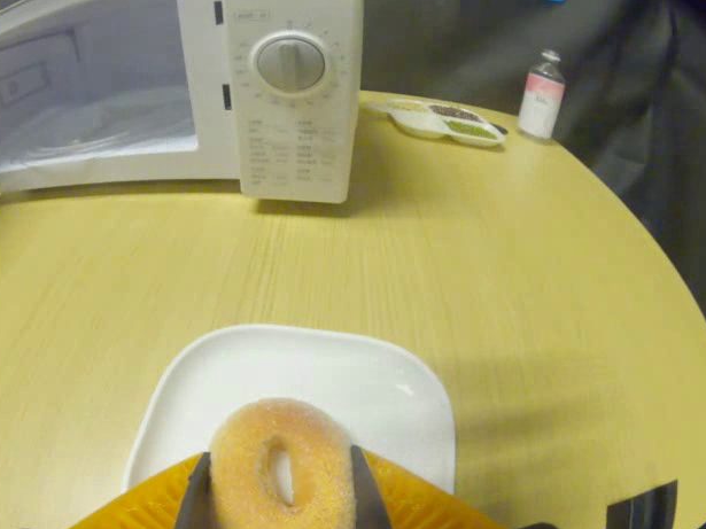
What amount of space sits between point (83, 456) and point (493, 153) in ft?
1.826

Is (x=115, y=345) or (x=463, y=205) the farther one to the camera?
(x=463, y=205)

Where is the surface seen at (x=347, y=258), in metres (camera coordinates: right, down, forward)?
(-0.004, -0.005, 0.254)

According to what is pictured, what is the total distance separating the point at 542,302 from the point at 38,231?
16.69 inches

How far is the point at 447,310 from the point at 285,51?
209 millimetres

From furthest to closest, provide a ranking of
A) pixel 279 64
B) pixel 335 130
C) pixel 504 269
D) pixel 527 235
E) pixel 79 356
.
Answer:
pixel 527 235
pixel 504 269
pixel 335 130
pixel 279 64
pixel 79 356

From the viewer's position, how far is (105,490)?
108 mm

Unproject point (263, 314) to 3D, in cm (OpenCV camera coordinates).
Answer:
(-5.1, 3.3, 20.6)

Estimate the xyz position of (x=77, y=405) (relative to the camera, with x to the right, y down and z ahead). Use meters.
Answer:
(-0.141, 0.081, 0.138)

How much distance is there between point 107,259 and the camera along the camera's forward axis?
22.4 cm

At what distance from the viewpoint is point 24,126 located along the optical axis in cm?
28.1

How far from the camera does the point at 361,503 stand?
0.330 feet

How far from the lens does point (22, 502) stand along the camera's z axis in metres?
0.085

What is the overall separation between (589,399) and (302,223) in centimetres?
25.1

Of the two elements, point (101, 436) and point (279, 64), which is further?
point (279, 64)

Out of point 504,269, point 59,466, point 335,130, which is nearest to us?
point 59,466

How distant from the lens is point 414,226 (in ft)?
0.974

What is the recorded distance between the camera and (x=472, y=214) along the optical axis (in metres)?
0.328

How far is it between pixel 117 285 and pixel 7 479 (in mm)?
160

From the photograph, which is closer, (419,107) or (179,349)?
(179,349)

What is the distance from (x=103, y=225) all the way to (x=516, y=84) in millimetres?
761

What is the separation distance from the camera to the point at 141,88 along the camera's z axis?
40.4 centimetres

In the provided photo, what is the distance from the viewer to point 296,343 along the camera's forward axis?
187 mm
